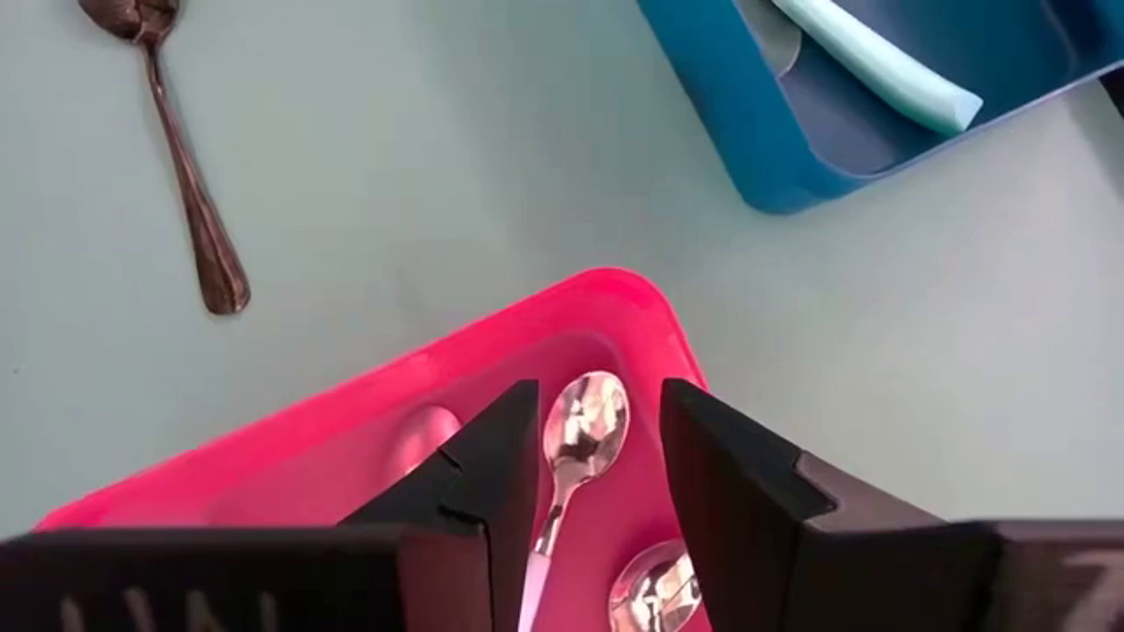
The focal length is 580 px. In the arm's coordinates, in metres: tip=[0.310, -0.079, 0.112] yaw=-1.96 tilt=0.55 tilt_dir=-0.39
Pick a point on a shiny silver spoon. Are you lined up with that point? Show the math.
Shiny silver spoon: pixel (580, 430)
Spot straight below the gripper: (587, 427)
Error right in the image ~ -0.002 m
Error up in the image ~ -0.002 m
Image right, in the arm's axes = (cos(yaw), sin(yaw)) = (cos(-1.96), sin(-1.96)) = (-0.379, -0.925)
Image up, in the arm's axes = (-sin(yaw), cos(yaw)) = (0.925, -0.379)
Move = error right * image right + error up * image up = -0.002 * (-0.379, -0.925) + (-0.002) * (0.925, -0.379) = (-0.001, 0.003) m
Goal = tip + move = (0.310, -0.079) + (-0.001, 0.003) = (0.309, -0.076) m
Distance to move = sqrt((-0.001)**2 + 0.003**2) = 0.003 m
Lined up (within 0.02 m)? 0.003 < 0.02, so yes
